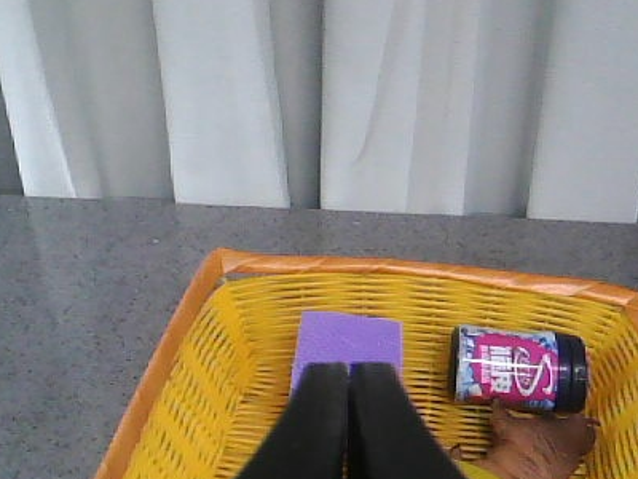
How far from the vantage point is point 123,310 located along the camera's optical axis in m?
0.576

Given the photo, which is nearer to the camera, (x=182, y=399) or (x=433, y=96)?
(x=182, y=399)

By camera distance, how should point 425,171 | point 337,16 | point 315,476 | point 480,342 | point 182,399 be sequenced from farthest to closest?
point 425,171 > point 337,16 > point 480,342 > point 182,399 > point 315,476

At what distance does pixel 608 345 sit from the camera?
49.6 centimetres

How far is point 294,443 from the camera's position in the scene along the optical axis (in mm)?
88

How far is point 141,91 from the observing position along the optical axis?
2.193ft

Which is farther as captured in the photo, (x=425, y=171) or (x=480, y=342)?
(x=425, y=171)

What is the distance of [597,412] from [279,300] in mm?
209

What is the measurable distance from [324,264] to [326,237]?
0.474ft

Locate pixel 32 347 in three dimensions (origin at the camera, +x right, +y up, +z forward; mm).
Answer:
(-194, -73, 544)

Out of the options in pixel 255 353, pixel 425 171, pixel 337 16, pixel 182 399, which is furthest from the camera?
pixel 425 171

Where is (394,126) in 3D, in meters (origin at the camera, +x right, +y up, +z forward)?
(0.062, 0.092, 0.639)

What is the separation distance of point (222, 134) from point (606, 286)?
1.088 ft

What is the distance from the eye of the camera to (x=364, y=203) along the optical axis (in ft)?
2.261

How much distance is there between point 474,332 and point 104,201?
0.364 m

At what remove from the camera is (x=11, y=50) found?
0.628 meters

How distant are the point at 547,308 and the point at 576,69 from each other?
20.5cm

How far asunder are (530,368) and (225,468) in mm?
187

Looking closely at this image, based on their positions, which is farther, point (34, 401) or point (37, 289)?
point (37, 289)

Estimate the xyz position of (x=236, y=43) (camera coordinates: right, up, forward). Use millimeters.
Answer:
(-63, 151, 609)

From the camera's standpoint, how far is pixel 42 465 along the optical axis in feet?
1.523

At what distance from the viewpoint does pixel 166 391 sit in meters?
0.426

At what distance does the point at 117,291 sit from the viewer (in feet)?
1.945
